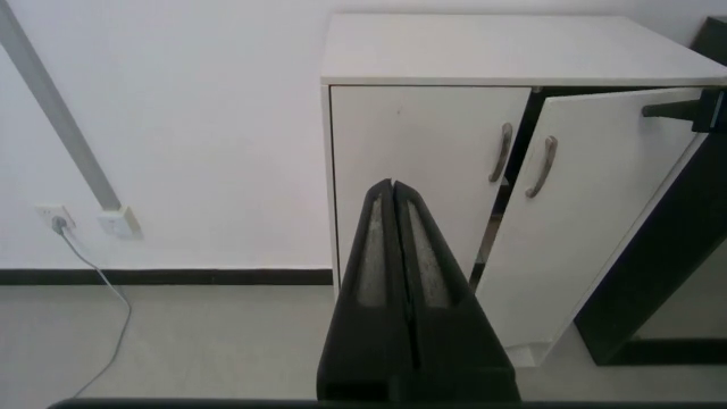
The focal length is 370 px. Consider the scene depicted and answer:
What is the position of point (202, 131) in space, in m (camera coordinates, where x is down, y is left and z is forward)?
(-0.151, 0.306, 0.717)

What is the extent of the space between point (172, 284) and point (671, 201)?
1.150 m

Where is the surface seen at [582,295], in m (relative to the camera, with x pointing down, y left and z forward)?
(0.157, -0.400, 0.671)

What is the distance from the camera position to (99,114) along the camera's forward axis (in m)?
0.691

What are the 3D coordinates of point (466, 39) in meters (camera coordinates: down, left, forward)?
(-0.223, -0.137, 0.486)

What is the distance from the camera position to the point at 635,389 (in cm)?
86.2

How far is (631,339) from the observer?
29.83 inches

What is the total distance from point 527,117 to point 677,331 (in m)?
0.735

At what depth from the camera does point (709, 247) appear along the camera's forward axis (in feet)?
1.880

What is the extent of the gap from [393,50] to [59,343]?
3.436 ft

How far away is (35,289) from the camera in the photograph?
40.07 inches

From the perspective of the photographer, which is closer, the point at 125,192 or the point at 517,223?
the point at 517,223

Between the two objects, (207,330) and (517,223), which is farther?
(207,330)

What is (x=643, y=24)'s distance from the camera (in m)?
0.612

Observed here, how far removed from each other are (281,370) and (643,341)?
83.7 centimetres

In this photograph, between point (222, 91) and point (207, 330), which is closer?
point (222, 91)

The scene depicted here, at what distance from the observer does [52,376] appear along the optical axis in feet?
2.805

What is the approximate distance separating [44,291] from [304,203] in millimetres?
795

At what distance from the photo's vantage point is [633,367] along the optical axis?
2.951 feet

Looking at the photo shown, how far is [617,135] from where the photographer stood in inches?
17.69

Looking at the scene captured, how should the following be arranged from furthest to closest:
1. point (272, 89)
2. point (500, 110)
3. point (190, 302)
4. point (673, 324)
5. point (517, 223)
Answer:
point (190, 302), point (673, 324), point (272, 89), point (517, 223), point (500, 110)

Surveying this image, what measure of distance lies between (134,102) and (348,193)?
473mm

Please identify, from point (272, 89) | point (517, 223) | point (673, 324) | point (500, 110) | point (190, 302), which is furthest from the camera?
point (190, 302)
